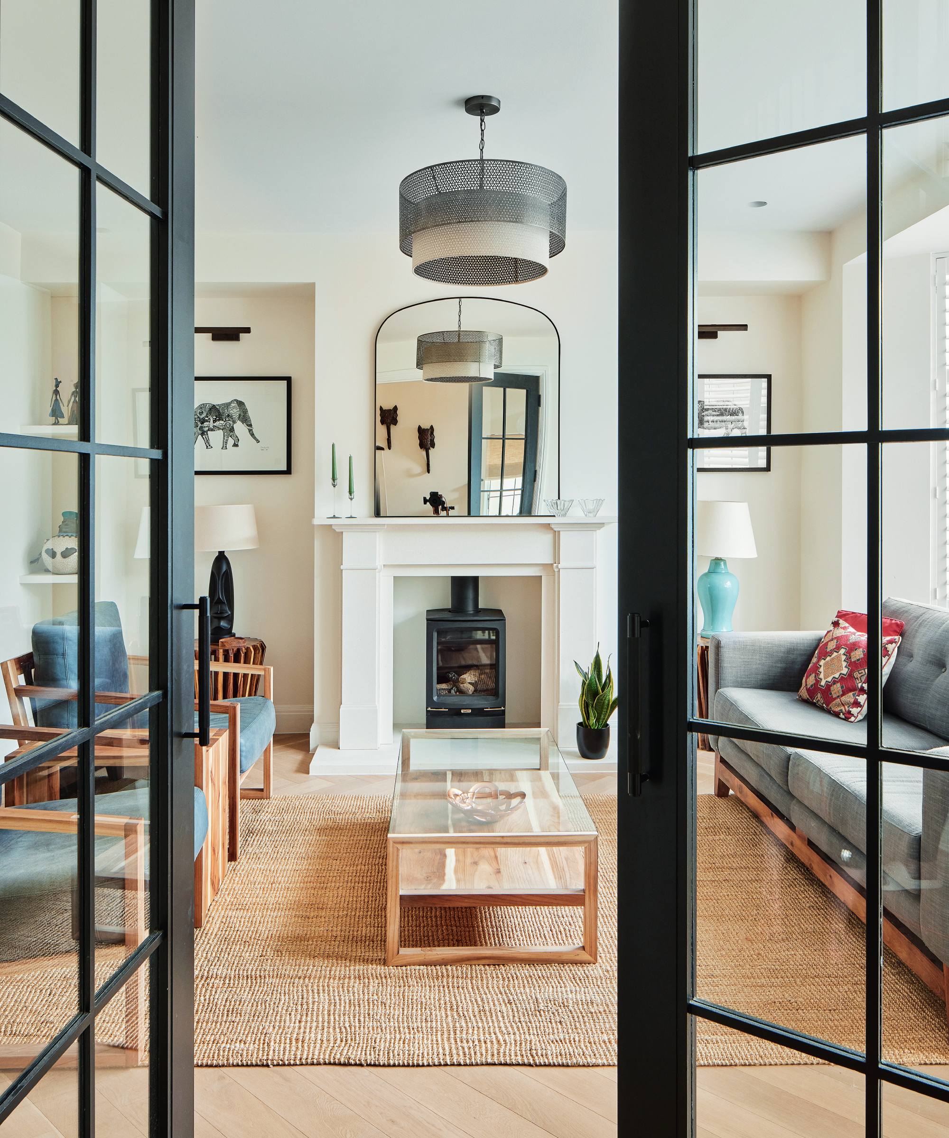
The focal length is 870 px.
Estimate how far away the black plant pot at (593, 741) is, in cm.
434.8
